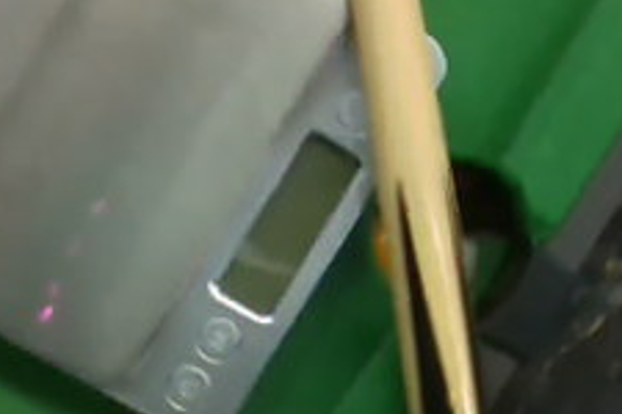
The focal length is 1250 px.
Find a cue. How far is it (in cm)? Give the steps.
Position in the image: (416, 197)
Opposite edges: (383, 221), (456, 210)
Size in the image = √((456 - 383)² + (221 - 210)²) = 74 px
Physical size ≈ 1.6 cm
Distance from the camera = focal length · physical size / size in the image = 1250 · 1.6 / 74 = 27.0 cm
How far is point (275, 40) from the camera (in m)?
0.273
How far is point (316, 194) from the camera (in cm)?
27.7
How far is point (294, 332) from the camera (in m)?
0.286
